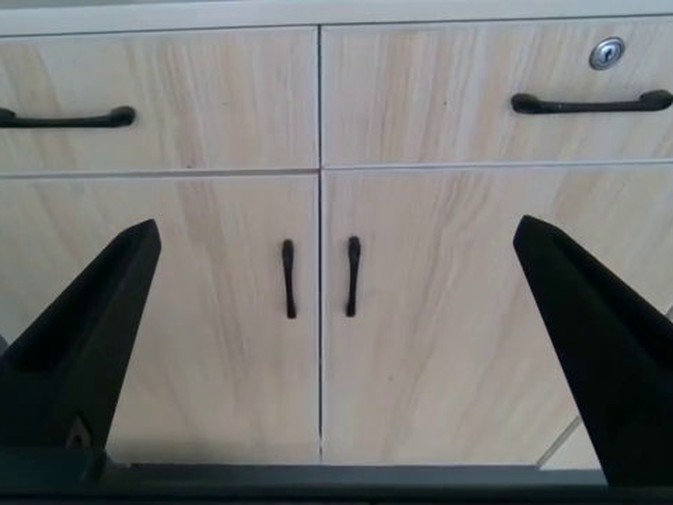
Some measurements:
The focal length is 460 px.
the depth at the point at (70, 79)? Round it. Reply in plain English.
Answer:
It's roughly 37 centimetres from the lens.
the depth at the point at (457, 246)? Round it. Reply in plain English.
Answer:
It's roughly 54 centimetres from the lens.
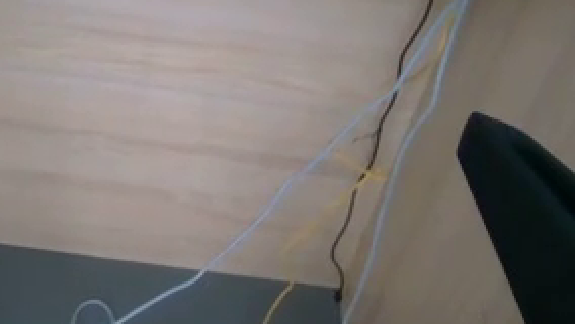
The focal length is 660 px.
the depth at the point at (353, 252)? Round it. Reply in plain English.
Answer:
It's roughly 131 centimetres from the lens.
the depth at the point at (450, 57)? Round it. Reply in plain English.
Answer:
It's roughly 99 centimetres from the lens.
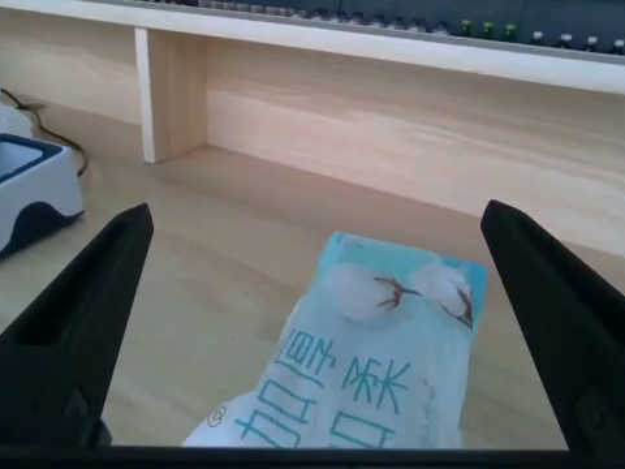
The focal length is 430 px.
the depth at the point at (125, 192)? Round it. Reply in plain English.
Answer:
It's roughly 48 centimetres from the lens.
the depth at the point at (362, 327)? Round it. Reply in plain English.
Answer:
It's roughly 20 centimetres from the lens.
